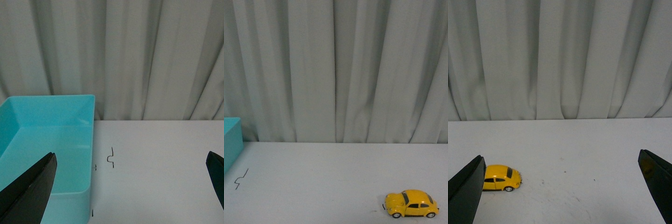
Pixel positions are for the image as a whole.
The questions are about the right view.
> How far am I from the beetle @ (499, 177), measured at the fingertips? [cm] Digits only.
25.9
